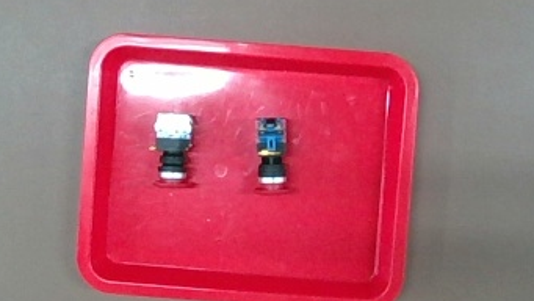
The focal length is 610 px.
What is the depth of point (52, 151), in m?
0.642
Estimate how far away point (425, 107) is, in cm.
64.4
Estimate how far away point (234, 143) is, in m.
0.643
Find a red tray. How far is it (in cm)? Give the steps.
Location: (321, 245)
Endpoints: (83, 161), (411, 184)
Span in pixels = sqrt((411 - 83)^2 + (184 - 161)^2) = 329 px
Real span ≈ 33.5 cm
Distance = focal length * real span / span in pixels = 610 * 33.5 / 329 = 62.1 cm
